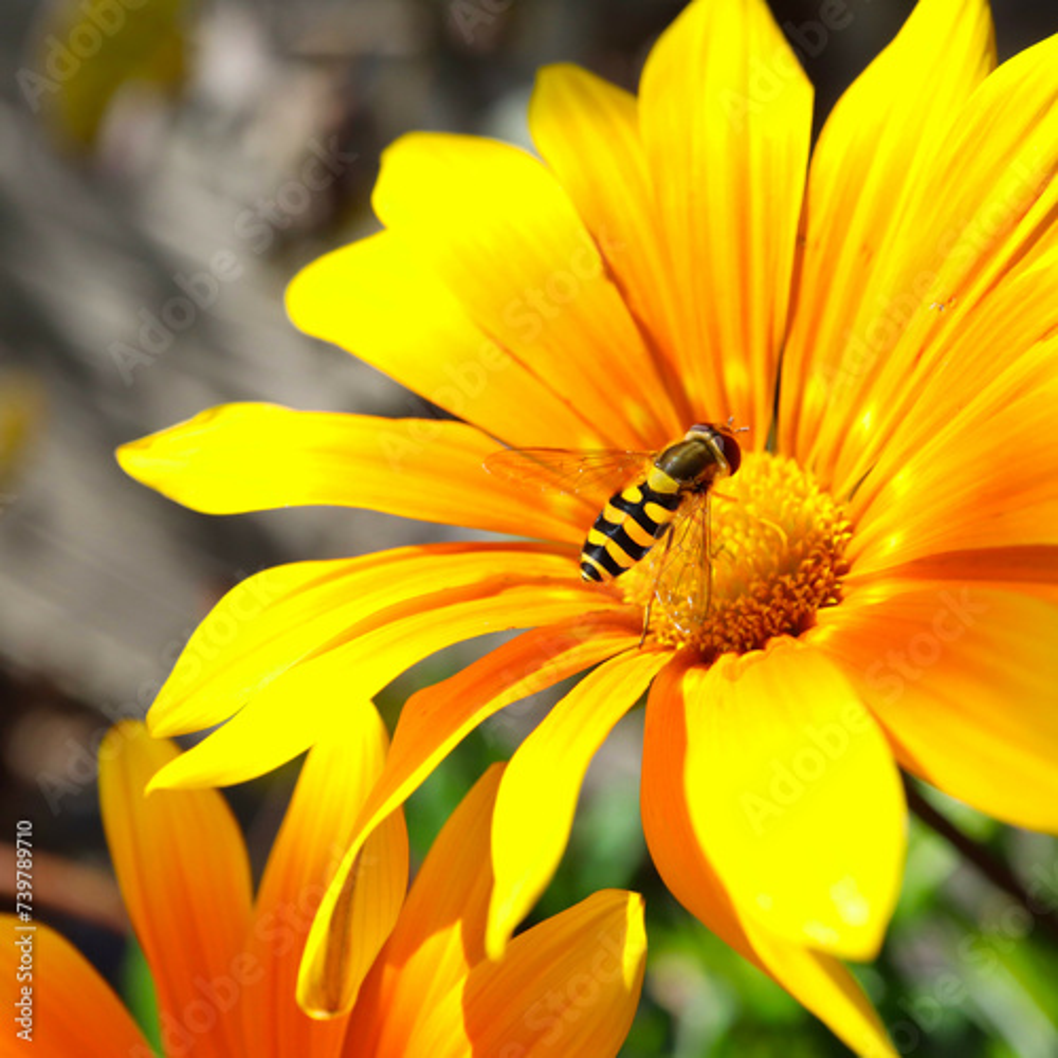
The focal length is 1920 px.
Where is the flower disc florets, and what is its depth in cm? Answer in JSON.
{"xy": [754, 563], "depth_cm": 12.6}
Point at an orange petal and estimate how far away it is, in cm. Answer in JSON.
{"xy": [371, 671], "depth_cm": 11.5}
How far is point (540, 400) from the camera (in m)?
0.137
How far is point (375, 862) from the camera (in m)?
0.115
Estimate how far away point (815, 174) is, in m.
0.127
